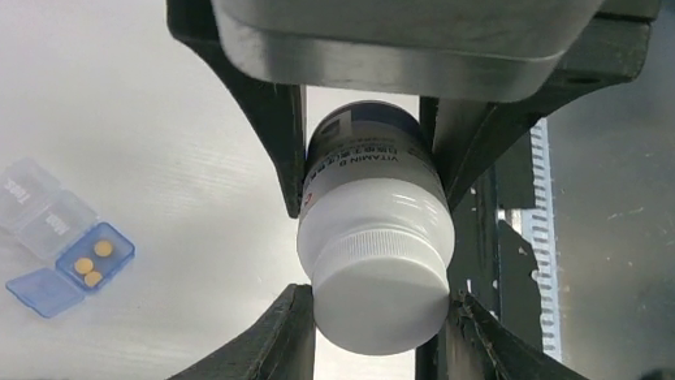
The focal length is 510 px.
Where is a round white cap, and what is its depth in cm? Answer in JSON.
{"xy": [381, 286], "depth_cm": 13.6}
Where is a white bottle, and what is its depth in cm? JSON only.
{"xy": [375, 246], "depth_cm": 13.3}
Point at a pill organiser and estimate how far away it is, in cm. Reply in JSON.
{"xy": [25, 201], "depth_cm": 29.8}
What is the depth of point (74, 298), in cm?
29.0
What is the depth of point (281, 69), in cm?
6.0
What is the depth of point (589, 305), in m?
0.487
